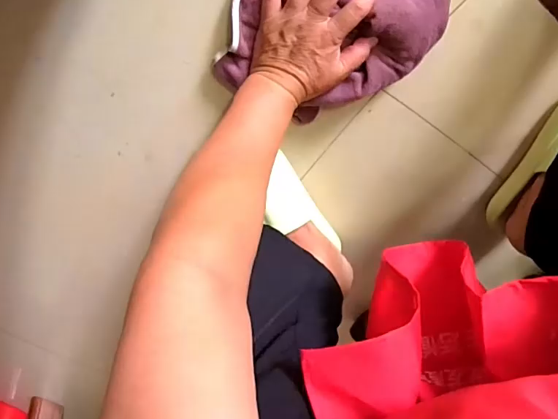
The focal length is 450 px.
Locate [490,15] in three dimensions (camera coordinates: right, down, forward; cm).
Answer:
(20.8, -21.3, 40.5)

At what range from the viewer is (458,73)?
0.46m

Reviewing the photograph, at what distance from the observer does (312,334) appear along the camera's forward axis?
42.8 centimetres

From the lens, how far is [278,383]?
33.6 cm

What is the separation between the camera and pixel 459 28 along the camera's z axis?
1.396ft

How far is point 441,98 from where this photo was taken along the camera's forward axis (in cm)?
48.5

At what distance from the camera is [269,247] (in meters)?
0.47

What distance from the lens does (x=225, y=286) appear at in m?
0.28

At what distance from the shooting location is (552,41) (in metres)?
0.41

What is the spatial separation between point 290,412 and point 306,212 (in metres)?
0.28

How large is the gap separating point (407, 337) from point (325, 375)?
2.65 inches

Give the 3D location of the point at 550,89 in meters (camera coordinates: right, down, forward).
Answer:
(0.314, -0.155, 0.457)

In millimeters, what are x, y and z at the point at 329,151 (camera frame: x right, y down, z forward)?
(60, -72, 551)

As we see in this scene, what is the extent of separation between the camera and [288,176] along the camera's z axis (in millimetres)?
543

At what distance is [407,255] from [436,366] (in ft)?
0.39
